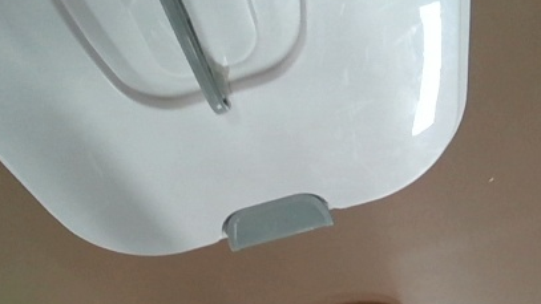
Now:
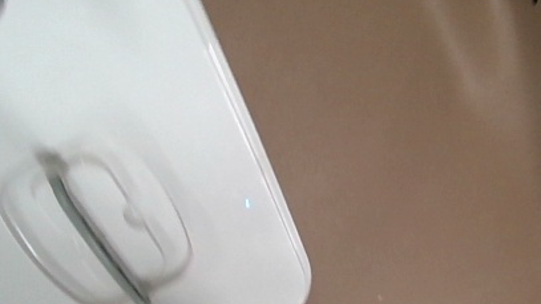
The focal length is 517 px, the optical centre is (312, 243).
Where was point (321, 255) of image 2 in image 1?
hidden
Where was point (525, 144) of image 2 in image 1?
out of view
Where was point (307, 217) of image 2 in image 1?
hidden
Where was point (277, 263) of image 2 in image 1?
[425, 87]
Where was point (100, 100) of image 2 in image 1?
out of view
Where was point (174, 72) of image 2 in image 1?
out of view
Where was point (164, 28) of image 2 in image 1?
out of view
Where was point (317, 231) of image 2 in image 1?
hidden
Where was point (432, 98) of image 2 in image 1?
out of view
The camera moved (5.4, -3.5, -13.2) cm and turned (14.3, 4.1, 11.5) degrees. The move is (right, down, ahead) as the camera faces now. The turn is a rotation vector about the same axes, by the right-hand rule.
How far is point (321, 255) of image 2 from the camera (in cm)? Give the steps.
In image 1: hidden, so can't triangulate
Estimated depth ≈ 60.5 cm
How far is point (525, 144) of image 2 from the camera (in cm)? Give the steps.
In image 1: out of view, so can't triangulate
Estimated depth ≈ 62.4 cm
